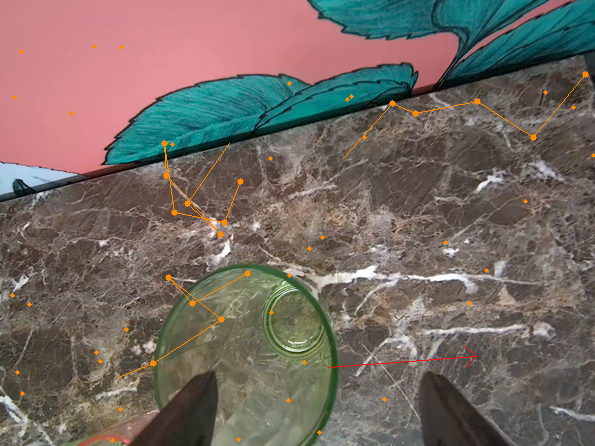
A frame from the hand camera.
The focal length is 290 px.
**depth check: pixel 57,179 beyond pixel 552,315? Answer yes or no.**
yes

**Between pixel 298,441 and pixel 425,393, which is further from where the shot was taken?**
pixel 298,441

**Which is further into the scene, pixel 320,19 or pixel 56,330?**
pixel 56,330

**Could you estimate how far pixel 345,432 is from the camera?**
24.2 cm

